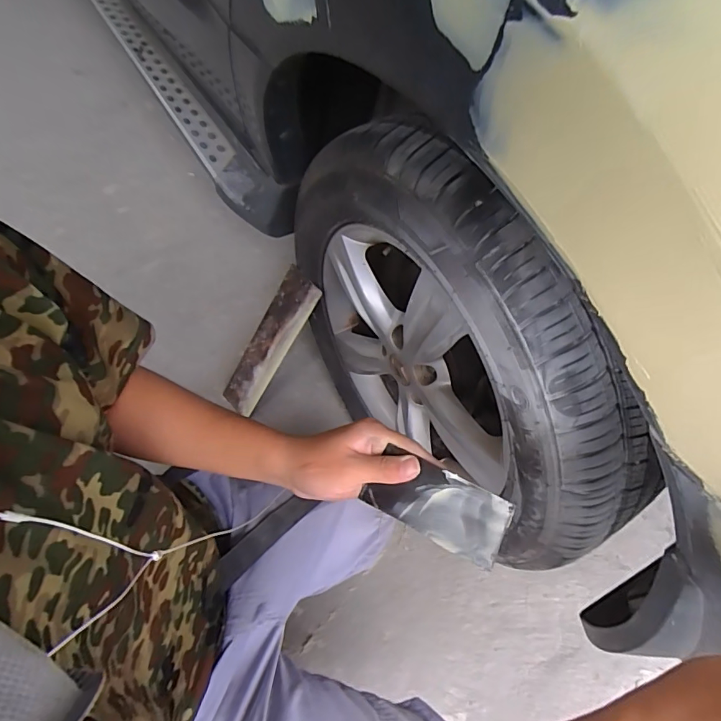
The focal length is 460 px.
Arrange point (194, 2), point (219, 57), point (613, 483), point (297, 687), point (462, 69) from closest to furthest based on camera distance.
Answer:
point (462, 69) < point (613, 483) < point (297, 687) < point (194, 2) < point (219, 57)

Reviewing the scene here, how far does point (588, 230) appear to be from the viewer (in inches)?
10.38

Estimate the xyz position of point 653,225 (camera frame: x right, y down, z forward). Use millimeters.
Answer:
(147, -68, 231)

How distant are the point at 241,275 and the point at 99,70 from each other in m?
1.01

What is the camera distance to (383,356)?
75.0 cm

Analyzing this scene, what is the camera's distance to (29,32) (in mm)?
1696

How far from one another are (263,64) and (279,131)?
0.550 ft

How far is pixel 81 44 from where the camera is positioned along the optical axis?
1605mm

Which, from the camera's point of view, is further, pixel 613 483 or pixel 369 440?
pixel 613 483

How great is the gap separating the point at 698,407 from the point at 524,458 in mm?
239

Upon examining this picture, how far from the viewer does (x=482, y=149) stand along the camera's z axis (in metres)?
0.30

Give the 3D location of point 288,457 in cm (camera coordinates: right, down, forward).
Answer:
(-6.2, 8.3, 39.3)

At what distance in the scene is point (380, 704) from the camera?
55.9 cm

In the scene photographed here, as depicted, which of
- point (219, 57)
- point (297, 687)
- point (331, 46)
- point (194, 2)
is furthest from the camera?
point (219, 57)

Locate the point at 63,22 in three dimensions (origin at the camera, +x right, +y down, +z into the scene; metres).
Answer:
(-1.079, -1.227, 1.666)

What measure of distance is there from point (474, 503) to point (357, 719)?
0.36 m

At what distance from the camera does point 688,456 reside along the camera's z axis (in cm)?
28.6

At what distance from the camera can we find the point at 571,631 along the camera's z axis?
0.83 meters

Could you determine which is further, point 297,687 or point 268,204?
point 268,204

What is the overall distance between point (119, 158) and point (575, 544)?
156.7cm

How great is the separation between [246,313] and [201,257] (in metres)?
0.23

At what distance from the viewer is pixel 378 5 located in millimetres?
321

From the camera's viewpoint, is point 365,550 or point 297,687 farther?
point 365,550
